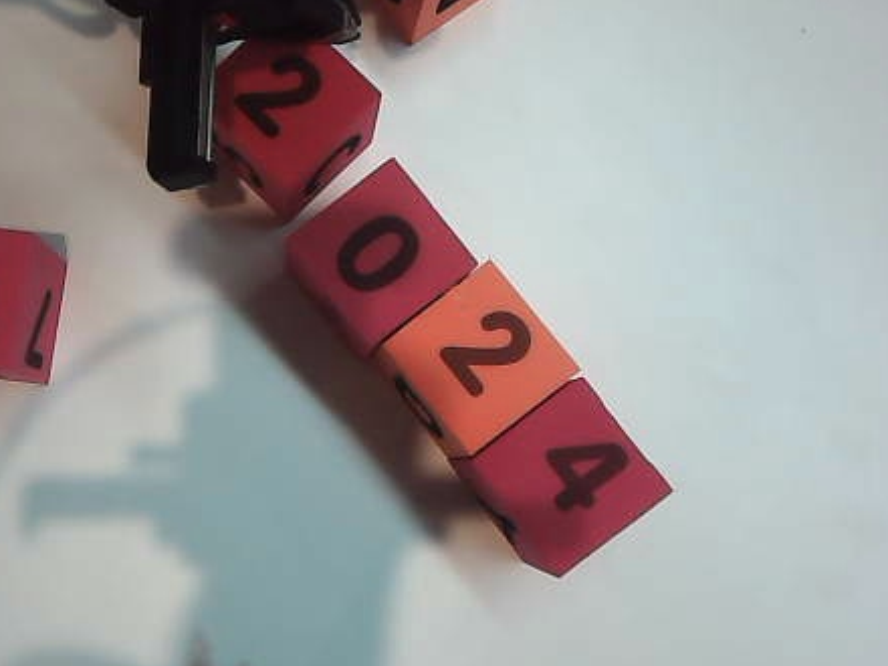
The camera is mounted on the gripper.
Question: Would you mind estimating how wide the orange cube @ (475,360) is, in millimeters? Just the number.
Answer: 54

